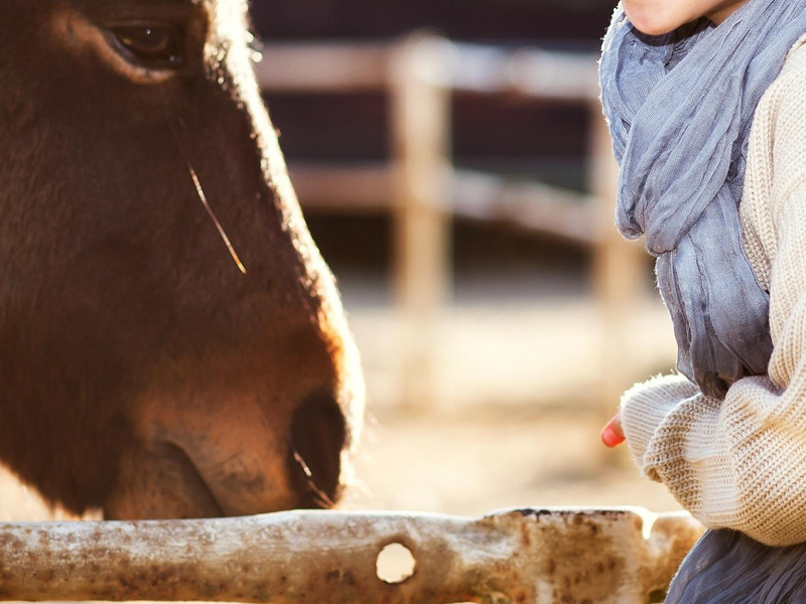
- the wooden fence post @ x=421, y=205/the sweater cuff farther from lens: the wooden fence post
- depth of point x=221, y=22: 1.78 m
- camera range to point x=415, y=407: 4.51 m
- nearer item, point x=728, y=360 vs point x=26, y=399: point x=728, y=360
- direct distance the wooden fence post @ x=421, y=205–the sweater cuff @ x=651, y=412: 3.07 m
